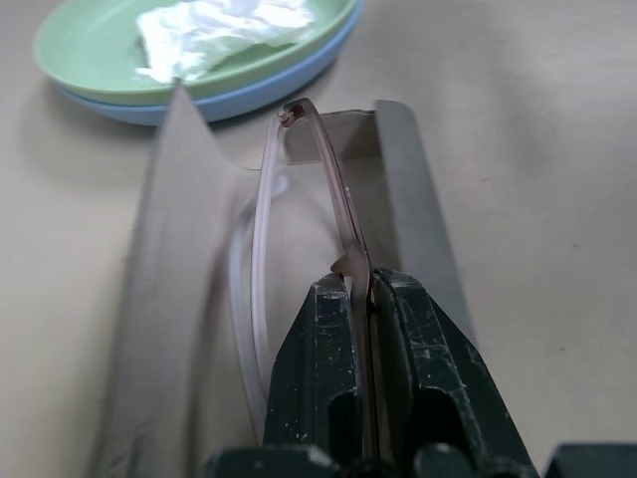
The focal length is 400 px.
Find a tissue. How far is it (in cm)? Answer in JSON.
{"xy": [189, 37], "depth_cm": 20.2}
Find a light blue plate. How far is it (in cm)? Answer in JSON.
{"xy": [233, 104], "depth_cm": 18.4}
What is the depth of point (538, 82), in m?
0.190
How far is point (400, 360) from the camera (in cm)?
6.8
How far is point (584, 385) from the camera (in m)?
0.113
